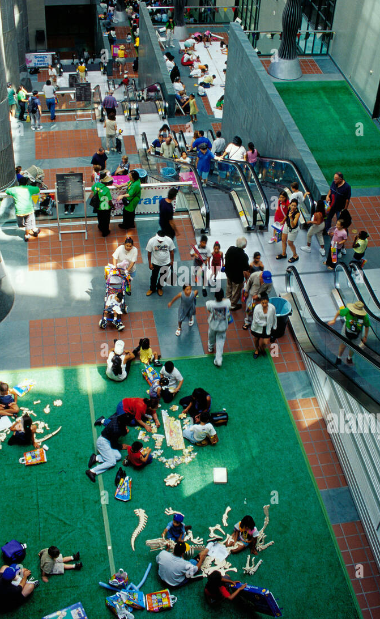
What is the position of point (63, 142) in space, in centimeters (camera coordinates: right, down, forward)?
(-395, -523, 2194)

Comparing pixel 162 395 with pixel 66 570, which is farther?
pixel 162 395

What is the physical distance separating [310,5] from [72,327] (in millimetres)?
17063

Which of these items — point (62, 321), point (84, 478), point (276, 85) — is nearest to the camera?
point (84, 478)

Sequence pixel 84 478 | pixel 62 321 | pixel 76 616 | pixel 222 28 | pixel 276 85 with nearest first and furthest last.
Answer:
1. pixel 76 616
2. pixel 84 478
3. pixel 62 321
4. pixel 276 85
5. pixel 222 28

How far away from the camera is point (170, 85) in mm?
25167

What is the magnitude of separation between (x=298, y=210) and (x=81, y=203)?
517cm

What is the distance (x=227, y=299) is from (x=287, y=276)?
52.3 inches

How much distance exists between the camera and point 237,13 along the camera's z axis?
33.4m

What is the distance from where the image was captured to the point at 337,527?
34.7ft

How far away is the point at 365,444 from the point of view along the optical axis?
1079 cm

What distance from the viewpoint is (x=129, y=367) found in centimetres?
1249

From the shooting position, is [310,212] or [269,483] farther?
[310,212]

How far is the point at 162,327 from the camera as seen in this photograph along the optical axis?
43.9 feet

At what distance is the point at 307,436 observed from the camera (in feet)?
38.4

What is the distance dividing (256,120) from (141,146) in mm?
4397

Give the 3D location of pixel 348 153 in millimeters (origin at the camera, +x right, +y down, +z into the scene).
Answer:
(4208, -4149, 18667)

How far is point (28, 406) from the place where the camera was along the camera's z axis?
11.8 metres

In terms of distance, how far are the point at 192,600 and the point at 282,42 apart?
54.0 feet

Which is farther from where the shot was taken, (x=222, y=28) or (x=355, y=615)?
(x=222, y=28)

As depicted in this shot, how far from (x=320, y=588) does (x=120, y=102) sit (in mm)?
20062

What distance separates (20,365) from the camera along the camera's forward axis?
12502 millimetres
